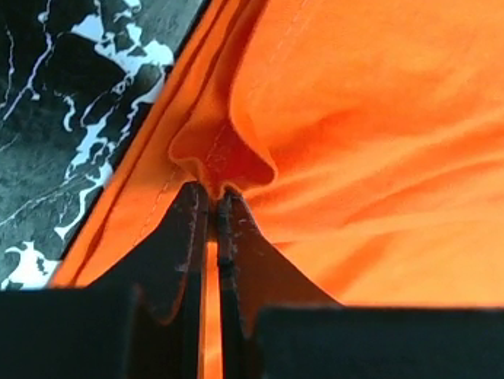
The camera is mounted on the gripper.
> From the camera, how far is the orange cloth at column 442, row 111?
[A] 12 inches [B] 7 inches [C] 4 inches
B
> how far left-right is the orange cloth relative to the hand
[A] 3 inches to the left [B] 3 inches to the right
B
